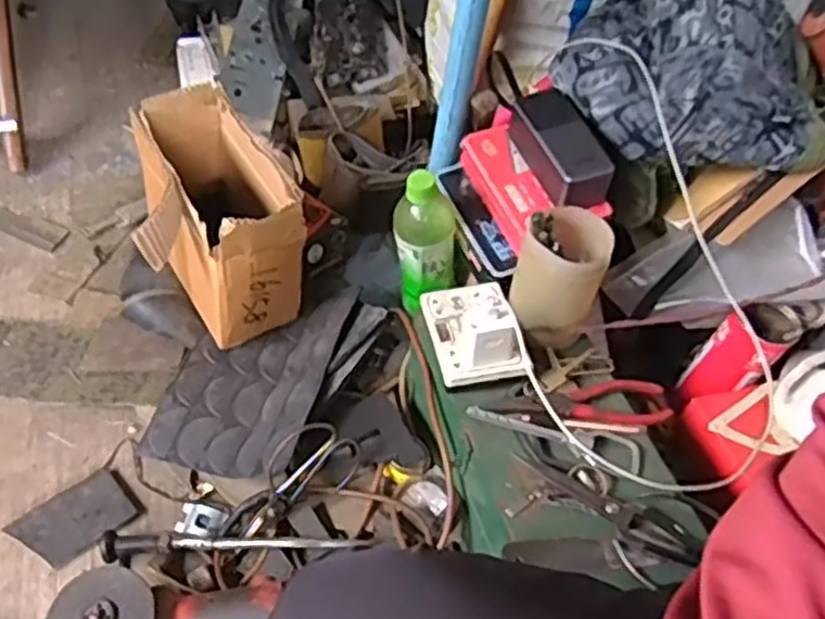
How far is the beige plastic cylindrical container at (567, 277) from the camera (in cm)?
77.6
